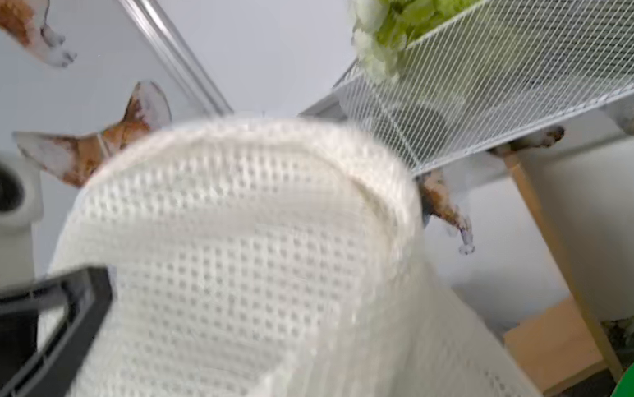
the surface at (613,323) or the surface at (117,108) nearer to camera

The surface at (613,323).

Can you tell how far the surface at (170,188) is from the camera?

Approx. 21.9 cm.

Depth of the surface at (415,238) from the viewer?

Approx. 16.8 cm.

Depth to the surface at (584,126), please.

Approx. 55.6 cm.

please estimate depth for the surface at (524,16)

Approx. 41.0 cm.

Estimate the distance from the camera to the surface at (23,102).

Approx. 85.7 cm.

If you measured straight from the surface at (170,188) to the surface at (23,102) with a ruler, what would you get?

Approx. 71.5 cm.

